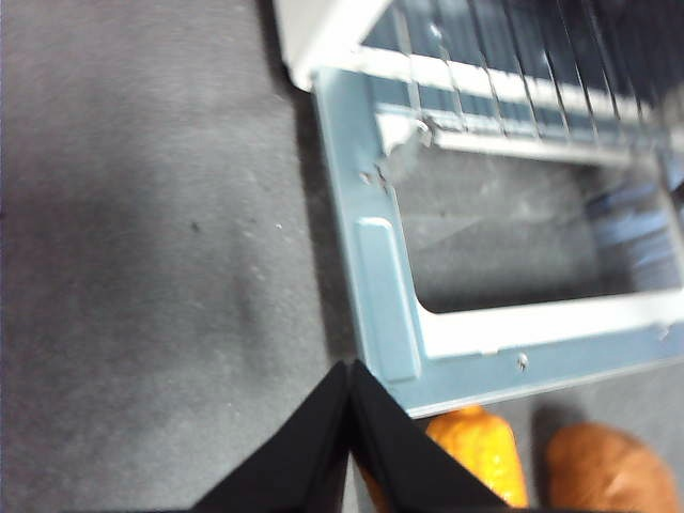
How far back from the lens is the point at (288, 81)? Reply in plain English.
The point at (288, 81) sits about 279 mm away.
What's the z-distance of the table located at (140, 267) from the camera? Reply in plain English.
Approximately 212 mm.
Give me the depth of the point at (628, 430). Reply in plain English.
I'd estimate 320 mm.
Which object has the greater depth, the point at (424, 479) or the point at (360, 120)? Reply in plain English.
The point at (360, 120) is the farther one.
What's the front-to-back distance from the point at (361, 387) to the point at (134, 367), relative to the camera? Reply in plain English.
It's 96 mm farther away.
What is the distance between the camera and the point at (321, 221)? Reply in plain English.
Around 261 mm.
